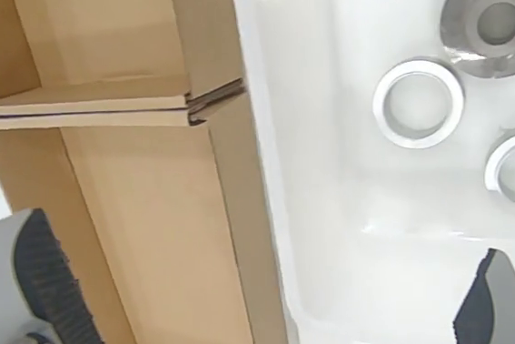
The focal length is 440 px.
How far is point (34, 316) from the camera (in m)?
0.081
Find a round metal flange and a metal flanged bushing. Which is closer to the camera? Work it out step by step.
Round metal flange: pixel (399, 132), depth ≈ 25.4 cm
Metal flanged bushing: pixel (503, 12), depth ≈ 19.6 cm
Comparison: 19.6 < 25.4
Answer: metal flanged bushing
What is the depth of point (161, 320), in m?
0.465
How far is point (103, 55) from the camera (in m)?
0.332
